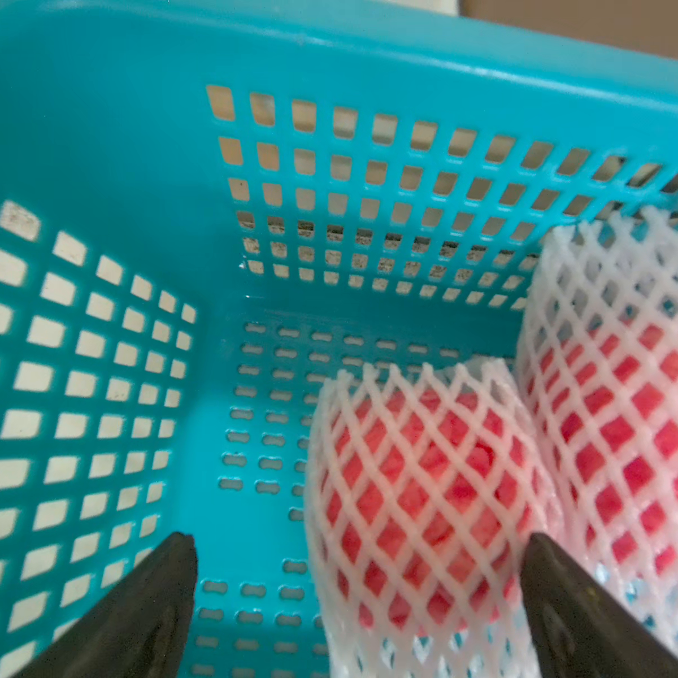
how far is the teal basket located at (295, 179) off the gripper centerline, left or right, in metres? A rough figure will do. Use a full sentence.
Taken left-right from the claw, the teal basket located at (295, 179) is located 0.02 metres to the left.
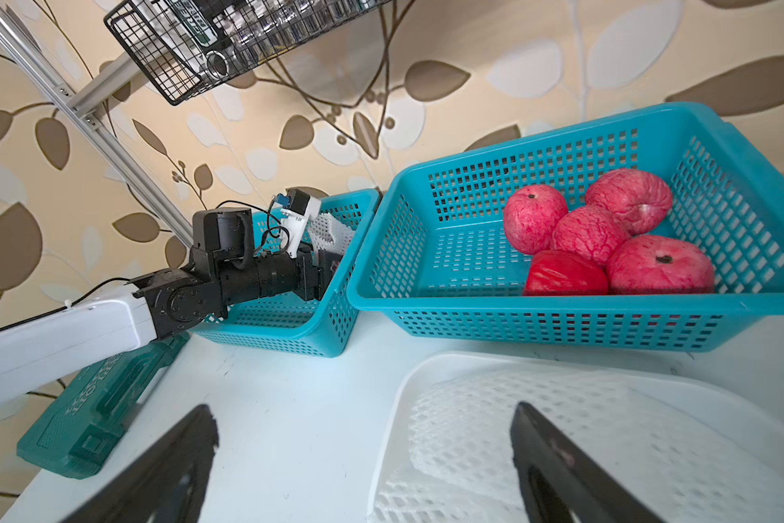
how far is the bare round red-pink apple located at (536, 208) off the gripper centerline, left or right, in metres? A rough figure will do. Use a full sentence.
Taken left-right from the claw, the bare round red-pink apple located at (536, 208) is located 0.20 metres to the right.
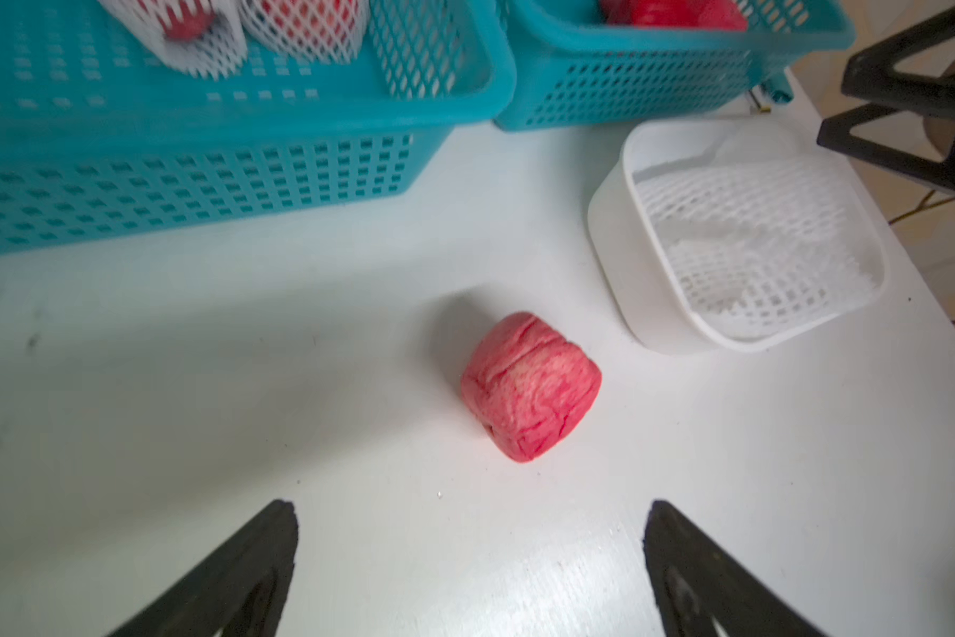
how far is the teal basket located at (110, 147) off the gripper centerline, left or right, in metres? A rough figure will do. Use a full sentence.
Taken left-right from the claw, the teal basket located at (110, 147) is located 0.11 metres to the left.
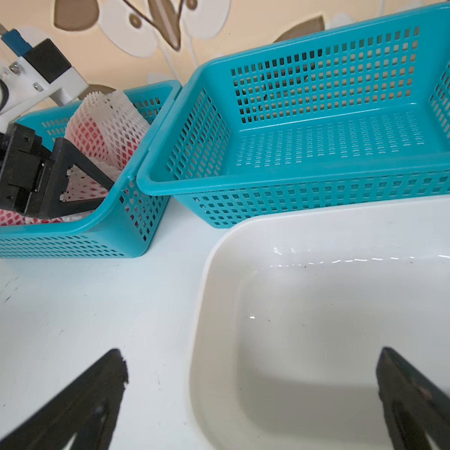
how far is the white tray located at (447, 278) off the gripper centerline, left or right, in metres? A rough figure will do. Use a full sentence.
Taken left-right from the claw, the white tray located at (447, 278) is located 0.17 metres to the right.
